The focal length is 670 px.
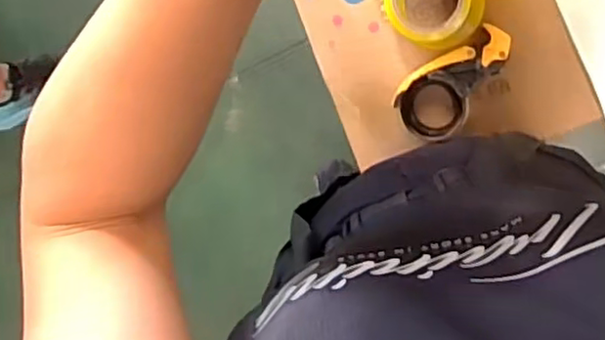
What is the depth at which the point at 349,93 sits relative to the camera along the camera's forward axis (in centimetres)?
90.7

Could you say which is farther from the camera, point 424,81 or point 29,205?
point 424,81

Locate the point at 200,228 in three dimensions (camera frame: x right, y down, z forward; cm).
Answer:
(-22.9, 13.1, 152.8)

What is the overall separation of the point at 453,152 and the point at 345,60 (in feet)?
1.38

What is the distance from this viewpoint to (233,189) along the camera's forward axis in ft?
5.02

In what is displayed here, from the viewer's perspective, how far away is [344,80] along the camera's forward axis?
2.989 ft

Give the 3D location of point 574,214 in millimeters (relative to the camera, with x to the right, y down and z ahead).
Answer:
(125, 20, 303)

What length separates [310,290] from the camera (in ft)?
1.02

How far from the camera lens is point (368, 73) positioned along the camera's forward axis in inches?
35.50

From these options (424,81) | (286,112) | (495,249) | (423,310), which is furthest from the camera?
(286,112)

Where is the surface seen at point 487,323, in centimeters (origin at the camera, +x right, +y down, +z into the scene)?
(7.2, 6.0, 25.9)

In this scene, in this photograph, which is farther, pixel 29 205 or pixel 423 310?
pixel 29 205

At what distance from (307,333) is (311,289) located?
29 mm

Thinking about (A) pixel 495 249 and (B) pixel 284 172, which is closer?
(A) pixel 495 249

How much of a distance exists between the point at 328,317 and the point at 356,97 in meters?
0.64

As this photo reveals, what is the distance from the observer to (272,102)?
4.899 feet

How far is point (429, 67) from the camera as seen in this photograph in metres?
0.82

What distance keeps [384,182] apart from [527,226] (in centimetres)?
21.3

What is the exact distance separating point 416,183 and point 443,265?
191 millimetres

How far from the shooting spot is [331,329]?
0.28 metres

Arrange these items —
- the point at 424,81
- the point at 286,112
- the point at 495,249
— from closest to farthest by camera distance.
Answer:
the point at 495,249
the point at 424,81
the point at 286,112

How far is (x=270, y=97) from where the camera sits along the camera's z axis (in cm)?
148.8

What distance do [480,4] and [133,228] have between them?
61.5 centimetres
